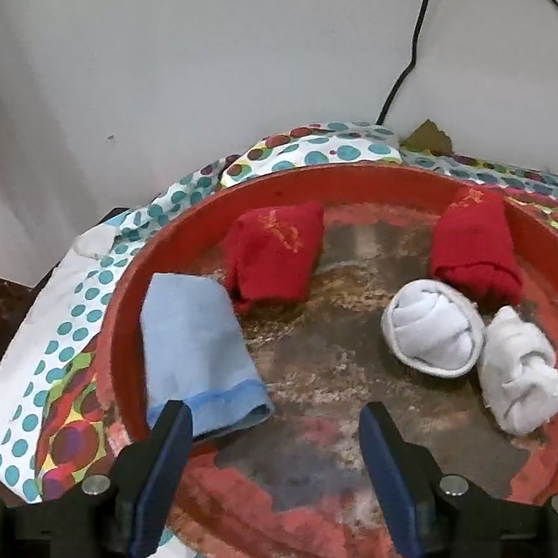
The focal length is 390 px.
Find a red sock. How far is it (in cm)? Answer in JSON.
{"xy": [271, 247], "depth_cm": 23.8}
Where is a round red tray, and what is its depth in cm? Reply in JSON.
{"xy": [274, 503], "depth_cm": 16.9}
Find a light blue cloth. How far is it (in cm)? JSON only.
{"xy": [193, 342], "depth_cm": 19.8}
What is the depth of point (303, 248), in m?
0.25
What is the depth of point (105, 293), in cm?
52.5
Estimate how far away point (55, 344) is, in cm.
46.1
